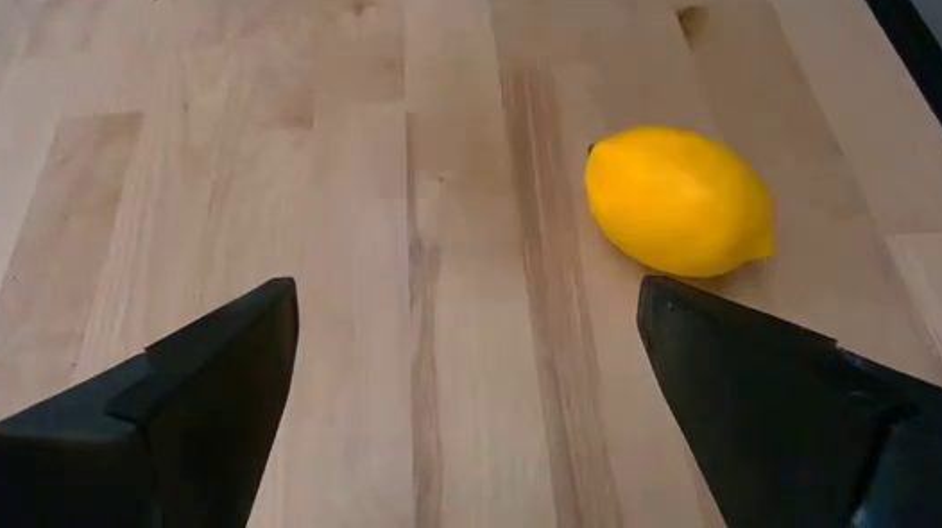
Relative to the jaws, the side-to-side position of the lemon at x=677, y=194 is 3in to the right.
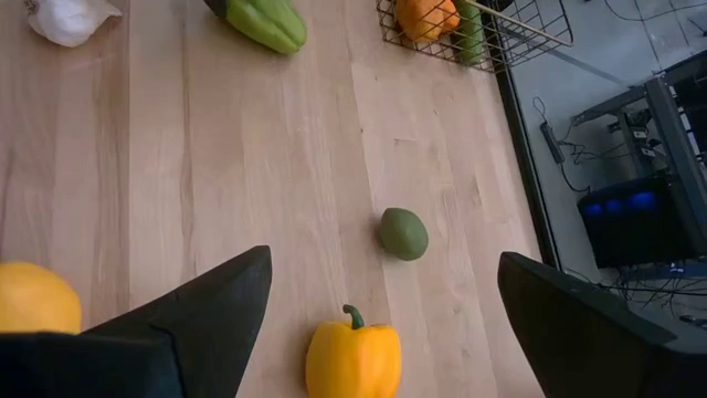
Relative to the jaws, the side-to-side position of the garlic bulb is 9in to the left.
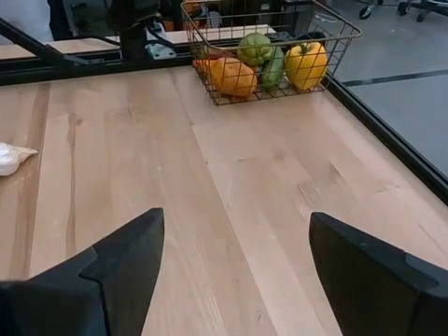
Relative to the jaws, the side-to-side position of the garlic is 11in to the left.
